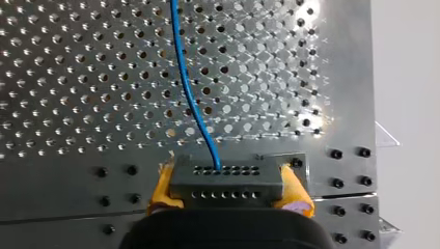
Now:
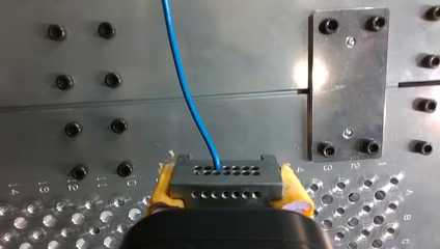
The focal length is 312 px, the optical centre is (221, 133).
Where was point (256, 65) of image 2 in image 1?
hidden
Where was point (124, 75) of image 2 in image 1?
[141, 194]
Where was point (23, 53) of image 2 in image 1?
[80, 183]
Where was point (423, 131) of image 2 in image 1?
[339, 226]
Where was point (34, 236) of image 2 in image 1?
out of view
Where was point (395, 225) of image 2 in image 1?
out of view
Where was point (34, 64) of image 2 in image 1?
[86, 190]
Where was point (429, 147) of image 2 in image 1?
[343, 238]
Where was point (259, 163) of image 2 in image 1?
on the gripper
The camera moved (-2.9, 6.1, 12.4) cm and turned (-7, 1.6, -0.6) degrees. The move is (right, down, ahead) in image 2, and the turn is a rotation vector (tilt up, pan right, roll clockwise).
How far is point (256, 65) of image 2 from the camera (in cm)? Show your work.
In image 1: hidden, so can't triangulate
Estimated depth ≈ 20.7 cm
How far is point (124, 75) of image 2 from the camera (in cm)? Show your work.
In image 1: (141, 194)
Lens distortion: small
With the camera's turn undone = (141, 194) rotated by (7, -1.6, 0.6) degrees = (133, 155)
Disparity in y = 155 - 75 = 80 px
Pixels from centre = 155 - 133 = 22 px
Depth = (focal length · move down - pixels from centre · move ahead) / disparity = (312 · 6.1 - 22 · 12.4) / 80 = (1903.2 - 272.8) / 80 = 1630.4 / 80 = 20.4 cm
